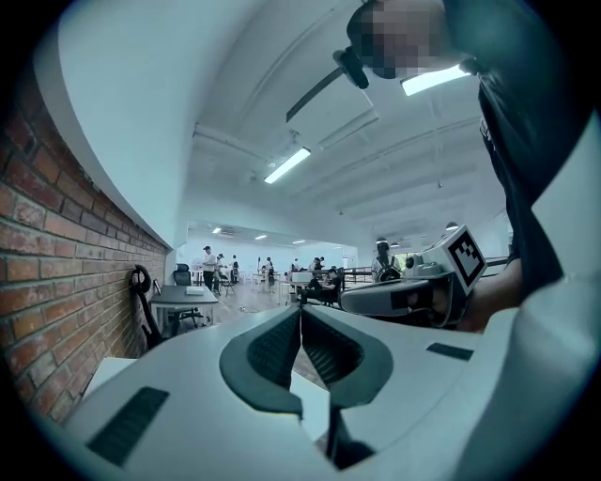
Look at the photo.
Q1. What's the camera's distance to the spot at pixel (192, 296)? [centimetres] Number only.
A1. 156.1

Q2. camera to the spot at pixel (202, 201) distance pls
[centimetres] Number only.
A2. 278.1

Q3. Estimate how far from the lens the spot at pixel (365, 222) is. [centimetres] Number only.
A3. 558.7

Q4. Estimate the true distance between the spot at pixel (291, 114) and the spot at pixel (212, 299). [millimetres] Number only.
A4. 2493

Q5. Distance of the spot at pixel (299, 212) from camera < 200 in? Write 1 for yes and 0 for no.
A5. 1

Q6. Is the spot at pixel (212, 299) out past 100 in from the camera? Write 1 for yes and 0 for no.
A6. 0

